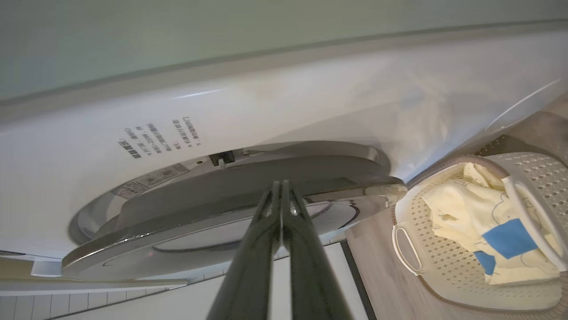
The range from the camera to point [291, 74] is 10.2 centimetres.
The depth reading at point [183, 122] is 11.3 centimetres.
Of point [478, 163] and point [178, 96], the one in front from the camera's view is point [178, 96].
